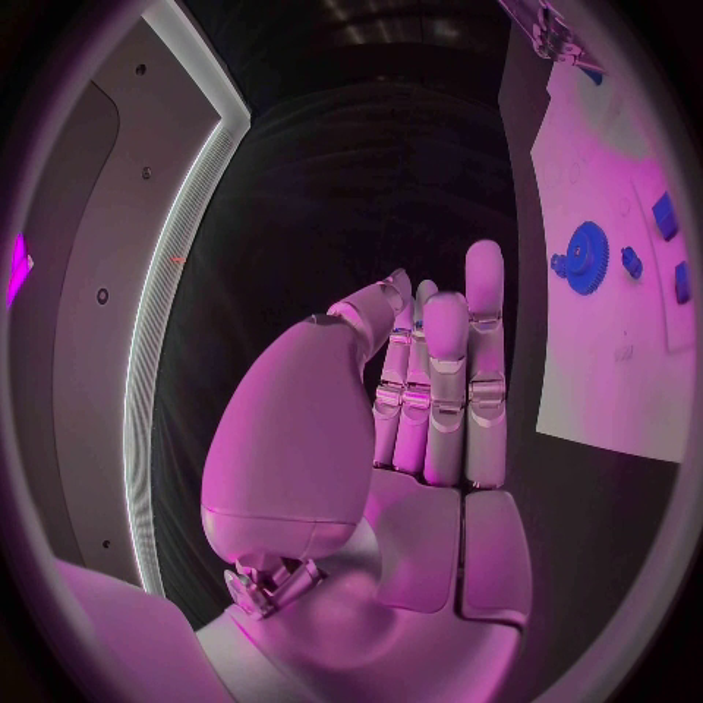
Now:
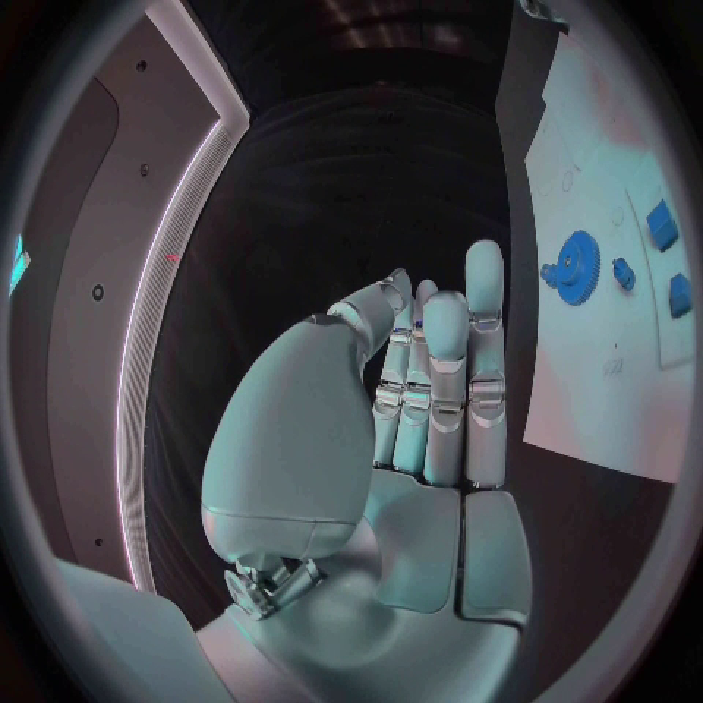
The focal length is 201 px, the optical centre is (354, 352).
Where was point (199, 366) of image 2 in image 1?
[205, 367]
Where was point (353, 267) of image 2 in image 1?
[359, 262]
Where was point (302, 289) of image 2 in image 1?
[307, 286]
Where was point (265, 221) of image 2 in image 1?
[269, 220]
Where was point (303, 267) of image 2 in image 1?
[308, 264]
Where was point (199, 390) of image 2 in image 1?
[205, 390]
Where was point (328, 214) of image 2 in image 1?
[332, 210]
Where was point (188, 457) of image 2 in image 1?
[194, 458]
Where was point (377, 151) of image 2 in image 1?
[379, 147]
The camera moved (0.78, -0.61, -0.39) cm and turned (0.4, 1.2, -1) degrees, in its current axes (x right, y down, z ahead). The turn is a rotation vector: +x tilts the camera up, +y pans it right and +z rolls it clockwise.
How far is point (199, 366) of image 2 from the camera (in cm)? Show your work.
In image 1: (205, 367)
Lens distortion: too large to triangulate
Estimated depth ~ 77.8 cm
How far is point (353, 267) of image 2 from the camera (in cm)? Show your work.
In image 1: (359, 262)
Lens distortion: too large to triangulate
Estimated depth ~ 59.4 cm
